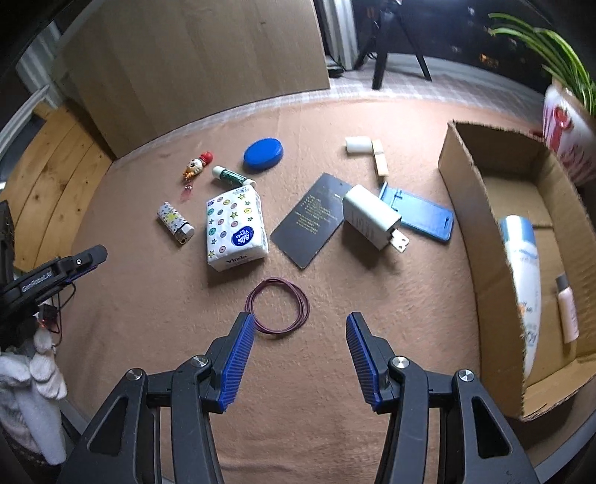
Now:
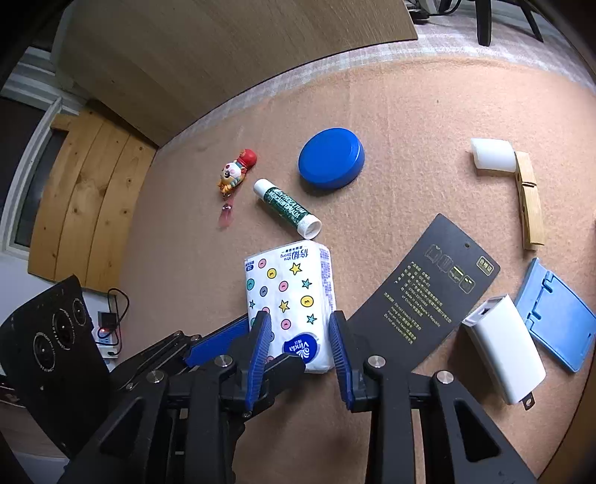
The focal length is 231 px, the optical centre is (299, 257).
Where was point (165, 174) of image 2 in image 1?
[125, 176]
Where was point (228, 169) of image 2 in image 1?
[193, 162]
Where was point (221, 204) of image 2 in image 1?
[182, 187]
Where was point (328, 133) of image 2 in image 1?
[262, 141]
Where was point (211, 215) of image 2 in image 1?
[174, 194]
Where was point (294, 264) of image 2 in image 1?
[241, 195]
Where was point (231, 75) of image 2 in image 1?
[196, 103]
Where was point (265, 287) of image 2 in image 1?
[221, 210]
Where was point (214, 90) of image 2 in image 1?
[180, 113]
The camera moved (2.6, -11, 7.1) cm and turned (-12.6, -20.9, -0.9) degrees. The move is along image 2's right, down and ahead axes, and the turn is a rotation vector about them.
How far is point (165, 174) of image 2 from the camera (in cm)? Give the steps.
Match in image 1: (125, 176)
Lens distortion: too large to triangulate
Estimated depth ~ 35.0 cm
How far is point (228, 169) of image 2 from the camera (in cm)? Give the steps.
Match in image 1: (193, 162)
Lens distortion: too large to triangulate
Estimated depth ~ 20.0 cm
